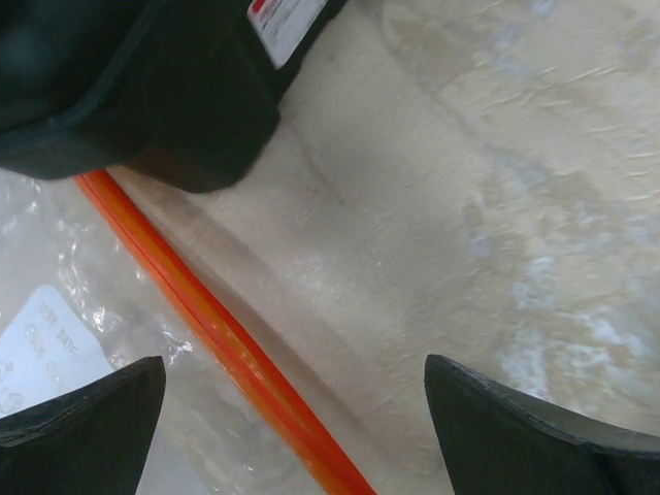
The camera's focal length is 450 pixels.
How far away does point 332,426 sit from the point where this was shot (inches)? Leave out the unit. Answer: 7.1
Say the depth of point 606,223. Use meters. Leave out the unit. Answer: 0.172
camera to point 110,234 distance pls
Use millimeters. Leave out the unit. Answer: 214
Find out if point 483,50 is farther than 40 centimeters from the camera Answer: no
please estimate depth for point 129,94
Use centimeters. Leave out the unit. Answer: 9.9
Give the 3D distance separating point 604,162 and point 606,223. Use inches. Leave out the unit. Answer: 0.9
